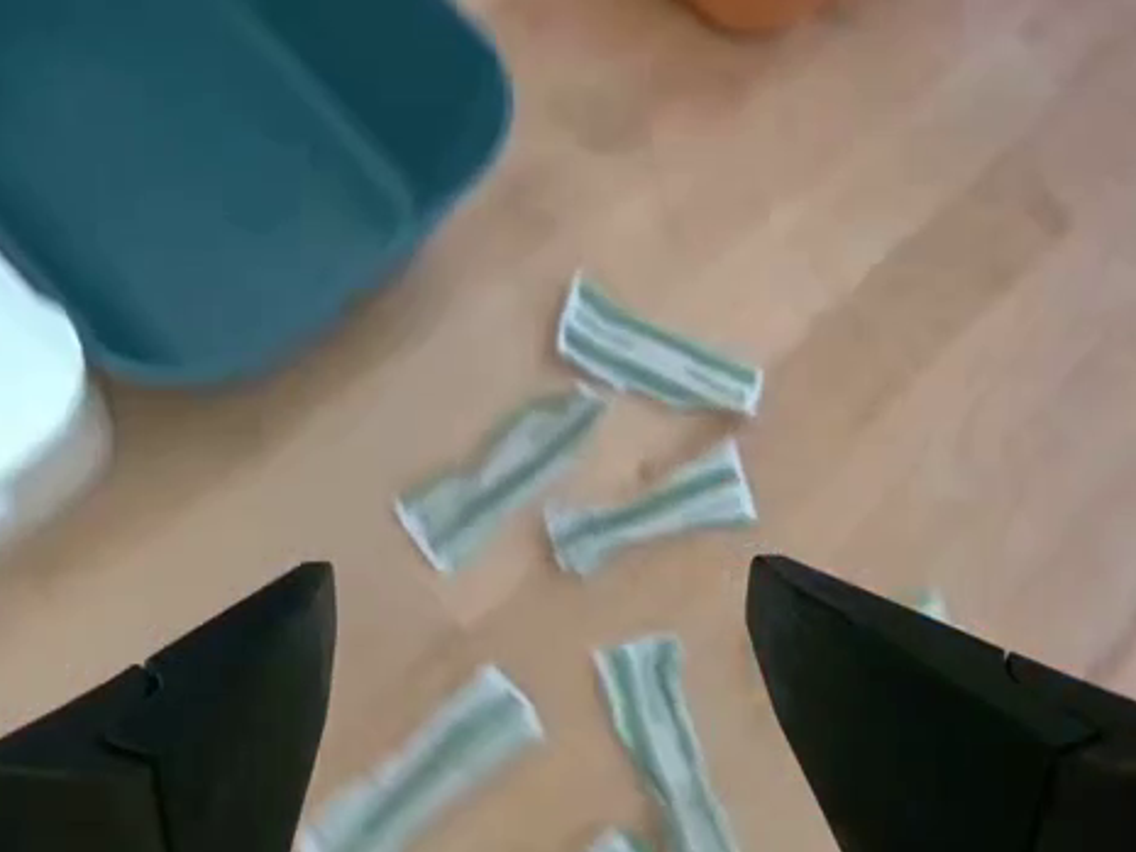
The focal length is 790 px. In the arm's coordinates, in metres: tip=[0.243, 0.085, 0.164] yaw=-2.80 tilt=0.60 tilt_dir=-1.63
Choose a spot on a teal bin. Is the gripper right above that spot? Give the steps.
Teal bin: at (203, 155)
Going straight down, the gripper lands at: (370, 598)
Error right in the picture ≈ -0.063 m
Error up in the picture ≈ 0.156 m
Picture right, in the arm's axes = (cos(yaw), sin(yaw)) = (cos(-2.80), sin(-2.80)) = (-0.942, -0.335)
Picture up, in the arm's axes = (-sin(yaw), cos(yaw)) = (0.335, -0.942)
Move = error right · picture right + error up · picture up = -0.063 · (-0.942, -0.335) + 0.156 · (0.335, -0.942) = (0.112, -0.126) m
Goal = tip + move = (0.243, 0.085) + (0.112, -0.126) = (0.355, -0.041) m
Length of the move = √(0.112² + (-0.126)²) = 0.169 m
Lined up (within 0.02 m)? 0.169 ≥ 0.02, so no
